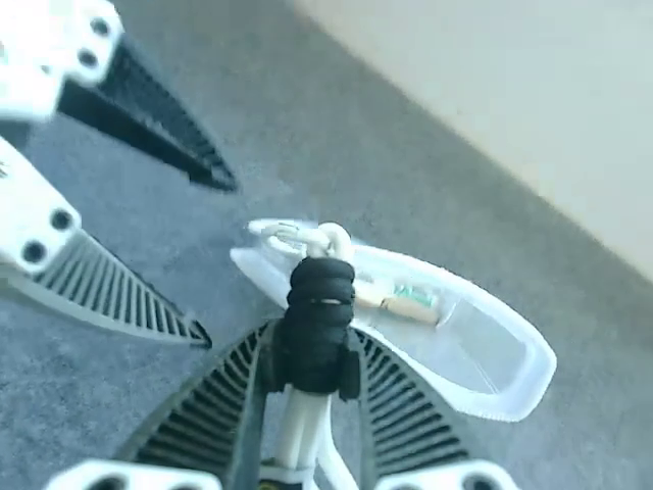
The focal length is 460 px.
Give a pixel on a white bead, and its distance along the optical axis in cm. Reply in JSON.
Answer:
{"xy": [333, 242], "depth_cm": 11.9}

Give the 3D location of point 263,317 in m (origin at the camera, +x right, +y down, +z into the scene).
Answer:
(-0.051, 0.049, 0.311)

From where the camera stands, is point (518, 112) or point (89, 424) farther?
point (518, 112)

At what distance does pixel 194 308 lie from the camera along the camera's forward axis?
0.978ft

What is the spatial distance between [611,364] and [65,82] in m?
0.452

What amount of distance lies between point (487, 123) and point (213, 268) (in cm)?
37.0

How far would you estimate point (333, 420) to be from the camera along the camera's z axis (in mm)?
287

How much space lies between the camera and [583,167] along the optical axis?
503 millimetres

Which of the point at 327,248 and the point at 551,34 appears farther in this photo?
the point at 551,34

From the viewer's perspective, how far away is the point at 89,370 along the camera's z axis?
0.256m

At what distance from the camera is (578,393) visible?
0.373 metres

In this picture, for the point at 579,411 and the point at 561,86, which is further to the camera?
the point at 561,86

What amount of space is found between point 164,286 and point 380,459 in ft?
0.825

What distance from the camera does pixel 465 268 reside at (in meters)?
0.413

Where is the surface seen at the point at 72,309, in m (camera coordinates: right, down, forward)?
(-0.070, 0.017, 0.122)

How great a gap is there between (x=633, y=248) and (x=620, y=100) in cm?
16.7

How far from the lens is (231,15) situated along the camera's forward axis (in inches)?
20.36

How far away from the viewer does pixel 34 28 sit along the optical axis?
113mm
